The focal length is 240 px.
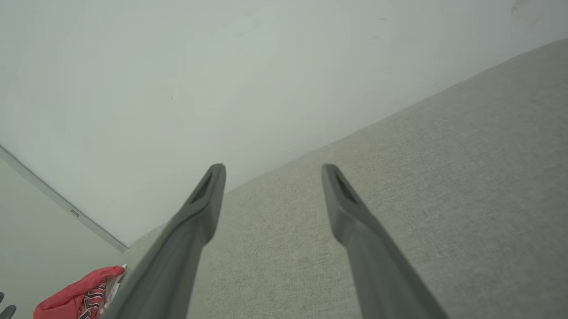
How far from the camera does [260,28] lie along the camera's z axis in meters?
0.510

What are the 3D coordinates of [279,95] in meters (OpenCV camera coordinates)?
(-0.012, -0.156, 0.585)

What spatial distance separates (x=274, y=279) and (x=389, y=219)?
14.1 cm

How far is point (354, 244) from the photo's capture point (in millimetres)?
77

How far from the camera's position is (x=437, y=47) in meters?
0.501

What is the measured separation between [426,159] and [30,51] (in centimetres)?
94.5

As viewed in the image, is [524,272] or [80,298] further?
[80,298]

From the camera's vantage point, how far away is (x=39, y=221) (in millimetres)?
785

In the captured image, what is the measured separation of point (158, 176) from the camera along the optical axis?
2.512 ft

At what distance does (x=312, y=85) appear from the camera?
56.5cm

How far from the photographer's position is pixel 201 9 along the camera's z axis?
1.645 ft

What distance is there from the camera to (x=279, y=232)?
0.327 metres

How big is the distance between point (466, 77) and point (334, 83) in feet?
0.915

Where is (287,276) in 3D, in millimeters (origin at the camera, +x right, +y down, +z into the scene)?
(3, 128, 264)

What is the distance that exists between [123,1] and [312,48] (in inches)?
17.14

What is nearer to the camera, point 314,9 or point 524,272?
point 524,272

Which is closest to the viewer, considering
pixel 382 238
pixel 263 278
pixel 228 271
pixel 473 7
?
pixel 382 238

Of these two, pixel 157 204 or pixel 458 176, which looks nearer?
pixel 458 176

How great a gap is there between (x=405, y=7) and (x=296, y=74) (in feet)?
0.809

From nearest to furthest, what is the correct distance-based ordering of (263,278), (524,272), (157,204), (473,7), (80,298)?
(524,272), (263,278), (80,298), (473,7), (157,204)

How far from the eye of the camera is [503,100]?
29.9cm

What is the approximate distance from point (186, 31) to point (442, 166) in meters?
0.557

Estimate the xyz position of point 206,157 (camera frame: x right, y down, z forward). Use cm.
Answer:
(-22.9, -0.7, 70.5)
